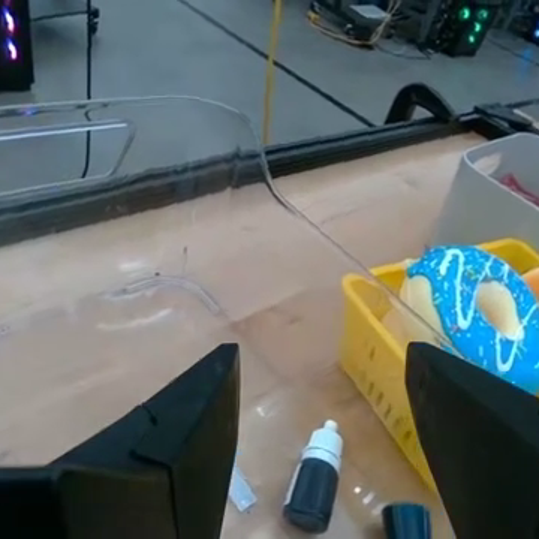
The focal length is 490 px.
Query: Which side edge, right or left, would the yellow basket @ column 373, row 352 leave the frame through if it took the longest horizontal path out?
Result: left
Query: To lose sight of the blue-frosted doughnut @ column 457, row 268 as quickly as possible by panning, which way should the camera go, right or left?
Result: left
